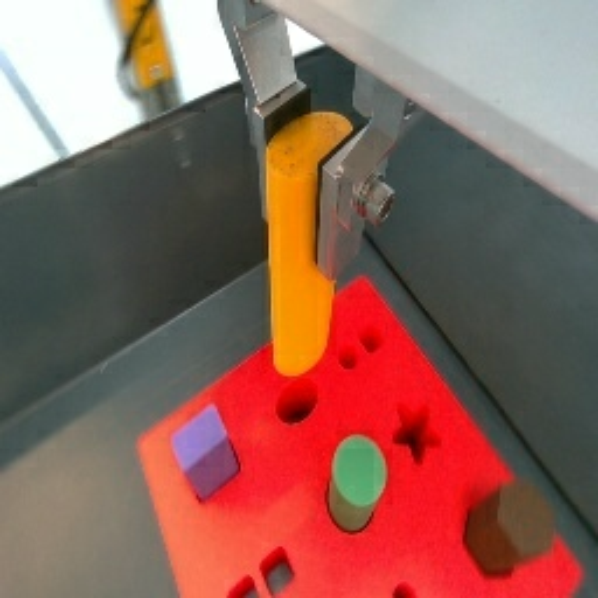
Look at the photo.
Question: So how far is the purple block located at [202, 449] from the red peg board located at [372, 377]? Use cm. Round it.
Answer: A string stretched from the purple block located at [202, 449] to the red peg board located at [372, 377] would measure 15 centimeters.

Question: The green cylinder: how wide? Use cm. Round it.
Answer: The width across the green cylinder works out to 3 centimeters.

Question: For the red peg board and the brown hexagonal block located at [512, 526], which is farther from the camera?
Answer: From the camera's viewpoint, the farther of the red peg board and the brown hexagonal block located at [512, 526] is the red peg board.

